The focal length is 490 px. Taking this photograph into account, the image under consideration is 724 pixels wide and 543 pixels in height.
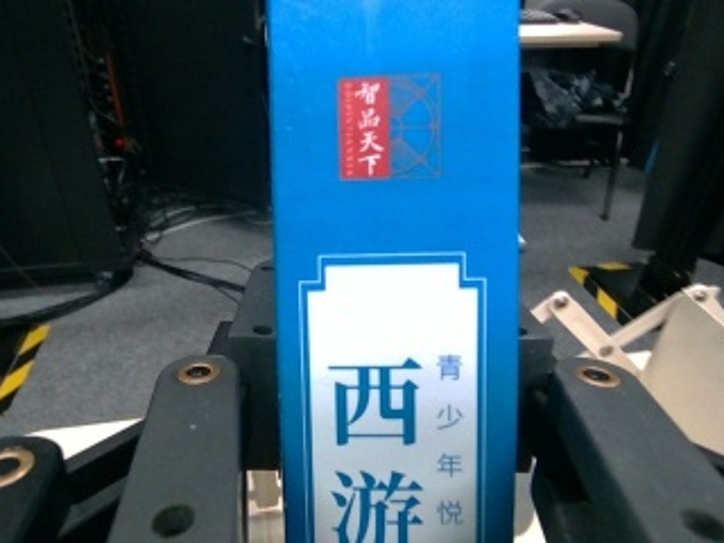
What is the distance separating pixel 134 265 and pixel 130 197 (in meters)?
0.263

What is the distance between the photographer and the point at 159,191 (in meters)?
1.955

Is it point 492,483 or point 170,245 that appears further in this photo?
point 170,245

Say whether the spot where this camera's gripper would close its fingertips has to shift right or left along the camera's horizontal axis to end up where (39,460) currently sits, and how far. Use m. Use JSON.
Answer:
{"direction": "left", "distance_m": 0.040}

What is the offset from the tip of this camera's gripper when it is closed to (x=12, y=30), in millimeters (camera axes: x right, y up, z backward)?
(-815, 570, -963)

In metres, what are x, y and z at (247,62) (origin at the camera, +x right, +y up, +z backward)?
(-0.360, 0.657, -1.513)

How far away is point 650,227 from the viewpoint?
1564 millimetres

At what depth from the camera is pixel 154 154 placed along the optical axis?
1.865 metres

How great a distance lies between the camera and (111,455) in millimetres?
66

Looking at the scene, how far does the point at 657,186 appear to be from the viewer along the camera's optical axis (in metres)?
1.504

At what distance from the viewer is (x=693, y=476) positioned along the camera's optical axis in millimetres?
58

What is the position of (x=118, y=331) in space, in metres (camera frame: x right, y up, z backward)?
(-0.703, -0.173, -1.367)

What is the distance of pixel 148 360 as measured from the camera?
1.276m

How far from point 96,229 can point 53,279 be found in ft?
0.730

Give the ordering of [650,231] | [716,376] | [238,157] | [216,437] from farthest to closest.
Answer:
[238,157] > [650,231] > [716,376] > [216,437]

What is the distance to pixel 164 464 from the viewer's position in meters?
0.055

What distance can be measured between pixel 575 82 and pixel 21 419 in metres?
2.092

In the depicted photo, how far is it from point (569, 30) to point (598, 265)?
0.771 m

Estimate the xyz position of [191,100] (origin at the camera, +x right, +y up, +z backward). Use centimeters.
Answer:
(-59.8, 59.7, -167.1)

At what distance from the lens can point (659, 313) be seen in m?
0.312

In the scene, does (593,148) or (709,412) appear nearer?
(709,412)

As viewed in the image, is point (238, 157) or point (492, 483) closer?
point (492, 483)

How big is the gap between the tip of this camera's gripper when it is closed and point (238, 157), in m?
1.740

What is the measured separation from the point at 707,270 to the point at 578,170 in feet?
2.927

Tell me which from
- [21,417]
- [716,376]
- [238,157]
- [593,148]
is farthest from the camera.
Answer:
[593,148]

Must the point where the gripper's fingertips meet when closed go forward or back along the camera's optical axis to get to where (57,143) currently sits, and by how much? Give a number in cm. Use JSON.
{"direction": "forward", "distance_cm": 112.1}
